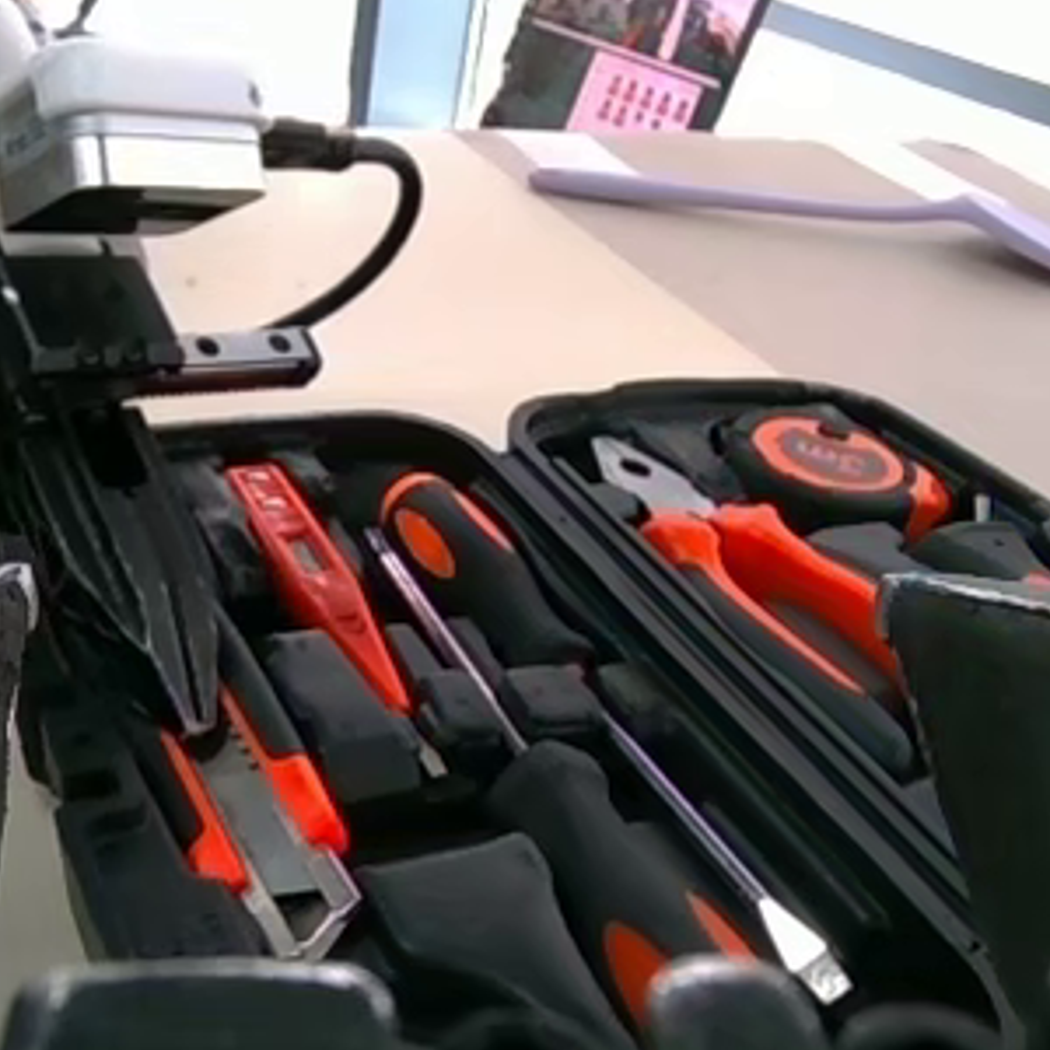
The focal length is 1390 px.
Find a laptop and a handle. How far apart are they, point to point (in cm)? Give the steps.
Laptop: at (638, 33), depth ≈ 114.4 cm
Handle: at (442, 533), depth ≈ 35.0 cm
Difference across the image ≈ 47.7 cm
Depth difference = 114.4 - 35.0 = 79.4 cm
Total distance = √(difference across the image² + depth difference²) = √(47.7² + 79.4²) = 92.6 cm
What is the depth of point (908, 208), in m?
0.740
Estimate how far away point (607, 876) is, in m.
0.245
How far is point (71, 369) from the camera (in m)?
0.283
